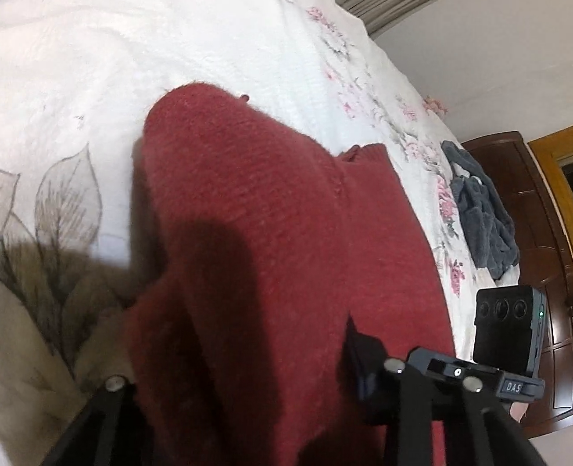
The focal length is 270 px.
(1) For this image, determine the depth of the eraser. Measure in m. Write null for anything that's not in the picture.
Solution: null
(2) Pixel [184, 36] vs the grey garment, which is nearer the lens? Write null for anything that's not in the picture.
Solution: pixel [184, 36]
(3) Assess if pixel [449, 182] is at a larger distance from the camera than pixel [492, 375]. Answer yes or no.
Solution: yes
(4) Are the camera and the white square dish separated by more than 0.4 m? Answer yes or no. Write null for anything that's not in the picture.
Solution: null
